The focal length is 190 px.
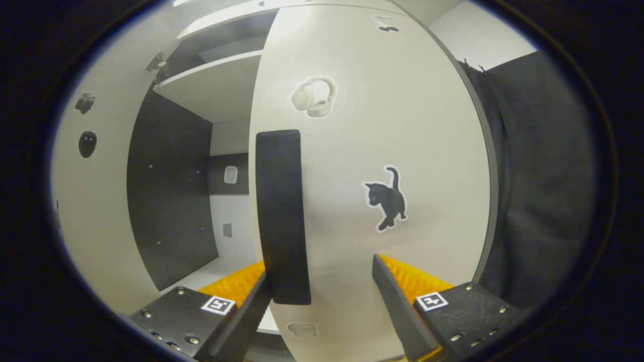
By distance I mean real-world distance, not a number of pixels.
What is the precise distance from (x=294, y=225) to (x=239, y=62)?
0.29 metres

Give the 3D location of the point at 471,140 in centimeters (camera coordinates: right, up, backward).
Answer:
(16.2, 5.1, -13.9)

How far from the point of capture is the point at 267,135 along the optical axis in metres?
0.11

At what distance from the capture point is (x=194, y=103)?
290mm

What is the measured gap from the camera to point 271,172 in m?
0.11

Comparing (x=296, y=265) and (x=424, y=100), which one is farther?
(x=424, y=100)

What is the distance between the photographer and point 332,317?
0.434 ft

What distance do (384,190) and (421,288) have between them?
0.290 ft

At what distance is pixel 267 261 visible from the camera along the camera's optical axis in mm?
106

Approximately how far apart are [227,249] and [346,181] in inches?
17.01

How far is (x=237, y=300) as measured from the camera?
7.0cm

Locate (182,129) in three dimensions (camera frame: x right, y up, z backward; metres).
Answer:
(-0.311, 0.133, -0.296)

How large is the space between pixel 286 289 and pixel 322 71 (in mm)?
212

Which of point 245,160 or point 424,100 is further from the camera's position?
point 245,160

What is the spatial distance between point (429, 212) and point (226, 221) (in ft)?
1.46

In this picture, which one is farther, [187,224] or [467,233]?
[187,224]

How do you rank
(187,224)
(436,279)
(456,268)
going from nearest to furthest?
(436,279)
(456,268)
(187,224)

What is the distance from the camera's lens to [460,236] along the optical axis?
13.5 cm

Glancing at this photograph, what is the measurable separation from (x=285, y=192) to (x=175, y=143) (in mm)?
342

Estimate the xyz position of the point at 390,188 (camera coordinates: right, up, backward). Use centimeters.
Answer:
(5.6, -0.6, -13.8)

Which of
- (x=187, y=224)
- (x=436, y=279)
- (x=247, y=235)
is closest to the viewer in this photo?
(x=436, y=279)

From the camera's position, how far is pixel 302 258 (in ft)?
0.35

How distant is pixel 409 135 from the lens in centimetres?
13.9
